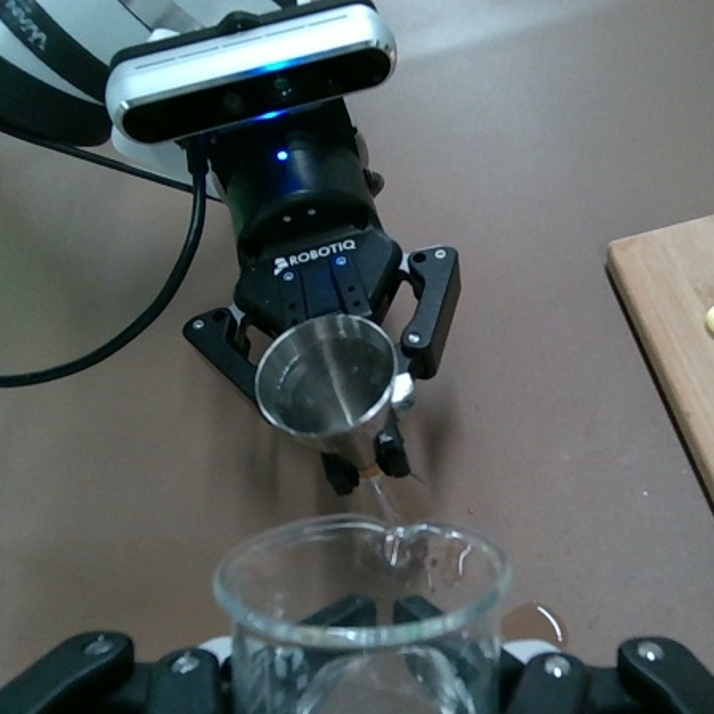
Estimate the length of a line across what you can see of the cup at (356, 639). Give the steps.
True size ≈ 4.4 cm
Edge pixels: (233, 639), (499, 639)
Apparent size = 499 - 233 = 266 px
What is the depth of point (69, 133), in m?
0.27
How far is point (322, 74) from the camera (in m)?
0.20
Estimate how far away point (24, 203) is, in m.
0.56
